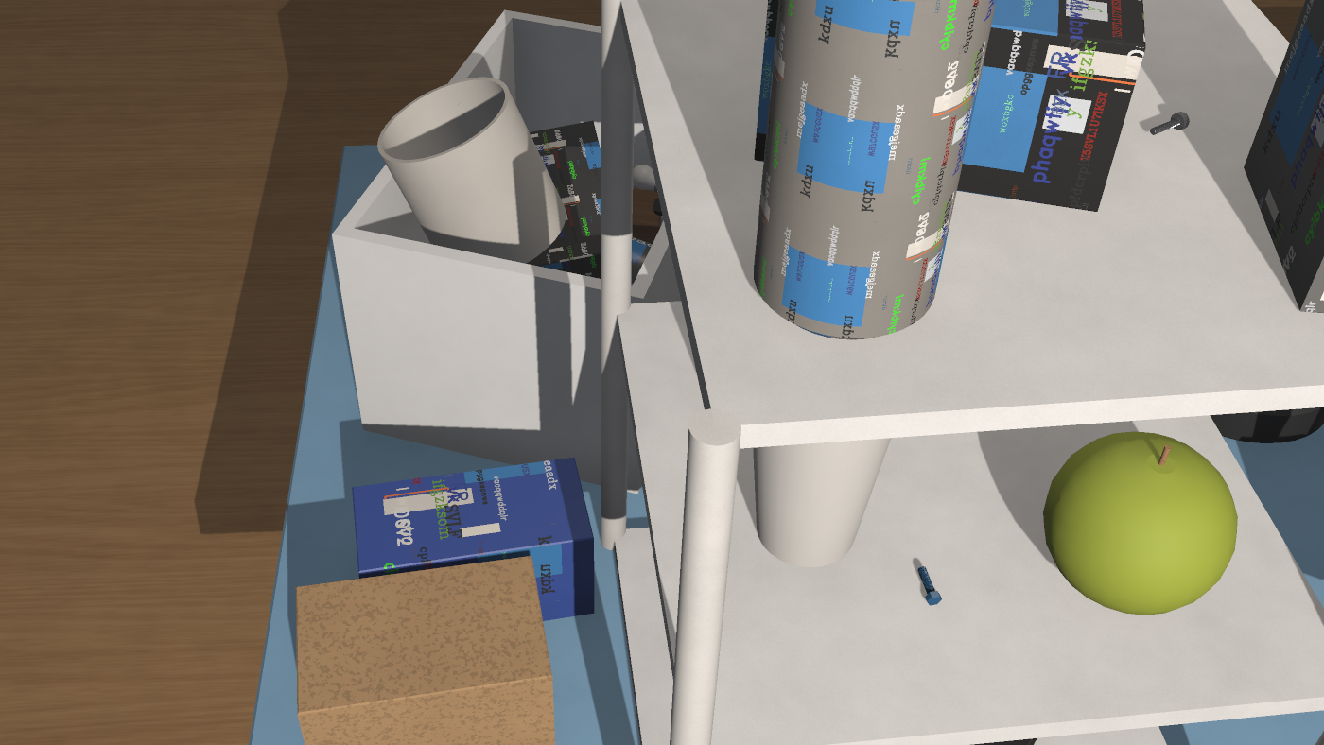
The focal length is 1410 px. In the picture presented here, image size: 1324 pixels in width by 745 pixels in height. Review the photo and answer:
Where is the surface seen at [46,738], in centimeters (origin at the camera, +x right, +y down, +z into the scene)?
(-74.6, 44.4, 170.8)

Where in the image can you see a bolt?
[1175,123]

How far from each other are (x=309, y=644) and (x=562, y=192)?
0.37 m

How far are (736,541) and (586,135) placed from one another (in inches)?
17.44

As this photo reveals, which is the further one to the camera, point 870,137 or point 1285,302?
point 1285,302

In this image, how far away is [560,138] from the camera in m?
1.01

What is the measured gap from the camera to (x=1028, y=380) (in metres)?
0.46

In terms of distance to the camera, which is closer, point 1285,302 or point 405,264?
point 1285,302

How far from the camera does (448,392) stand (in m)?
0.93

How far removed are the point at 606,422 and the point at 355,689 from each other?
21.0 cm

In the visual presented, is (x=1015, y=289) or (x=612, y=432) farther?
(x=612, y=432)

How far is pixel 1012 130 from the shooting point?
51.9cm

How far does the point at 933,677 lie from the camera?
60.3 centimetres

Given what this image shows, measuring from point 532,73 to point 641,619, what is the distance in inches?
18.25

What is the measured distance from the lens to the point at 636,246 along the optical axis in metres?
0.99

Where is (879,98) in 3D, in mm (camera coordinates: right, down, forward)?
(62, -79, 405)

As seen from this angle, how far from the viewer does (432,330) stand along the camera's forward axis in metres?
0.90

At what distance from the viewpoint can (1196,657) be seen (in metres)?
0.61
